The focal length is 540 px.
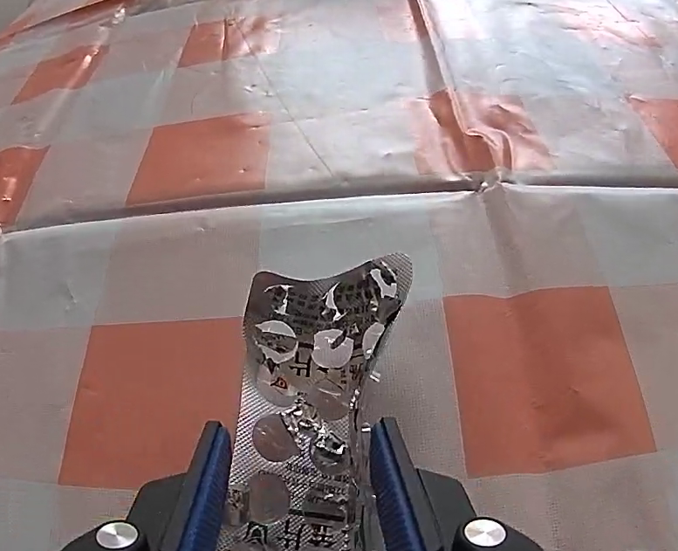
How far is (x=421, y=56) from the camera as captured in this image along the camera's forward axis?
0.818 ft

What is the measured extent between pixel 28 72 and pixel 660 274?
1.220 feet

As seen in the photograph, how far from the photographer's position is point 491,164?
7.70 inches

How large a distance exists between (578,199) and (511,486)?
4.27 inches

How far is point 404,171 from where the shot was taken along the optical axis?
19.7cm

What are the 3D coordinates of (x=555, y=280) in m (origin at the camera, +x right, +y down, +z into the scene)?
(0.069, 0.001, 0.161)

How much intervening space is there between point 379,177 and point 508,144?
5.6 cm

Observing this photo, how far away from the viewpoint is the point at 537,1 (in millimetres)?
290

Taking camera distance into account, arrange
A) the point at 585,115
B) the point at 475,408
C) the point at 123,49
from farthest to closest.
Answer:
the point at 123,49 > the point at 585,115 > the point at 475,408

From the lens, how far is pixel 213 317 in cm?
16.3

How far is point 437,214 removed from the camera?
0.18m

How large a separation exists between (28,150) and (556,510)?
27.4cm

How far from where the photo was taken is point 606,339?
0.15 metres

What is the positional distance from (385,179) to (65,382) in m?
0.13

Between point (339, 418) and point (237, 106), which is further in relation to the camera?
point (237, 106)

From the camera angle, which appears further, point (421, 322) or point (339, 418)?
point (421, 322)

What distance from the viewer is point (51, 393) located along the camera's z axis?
0.15 m

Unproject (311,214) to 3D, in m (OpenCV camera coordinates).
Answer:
(-0.009, -0.021, 0.187)

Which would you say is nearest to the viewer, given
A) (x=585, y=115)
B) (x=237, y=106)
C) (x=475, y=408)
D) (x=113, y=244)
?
(x=475, y=408)

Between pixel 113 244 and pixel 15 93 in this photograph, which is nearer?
pixel 113 244

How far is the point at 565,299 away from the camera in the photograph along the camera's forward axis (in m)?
0.16

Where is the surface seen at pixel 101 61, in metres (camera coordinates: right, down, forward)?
(-0.143, -0.133, 0.288)

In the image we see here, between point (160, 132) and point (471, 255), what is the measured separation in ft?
0.49
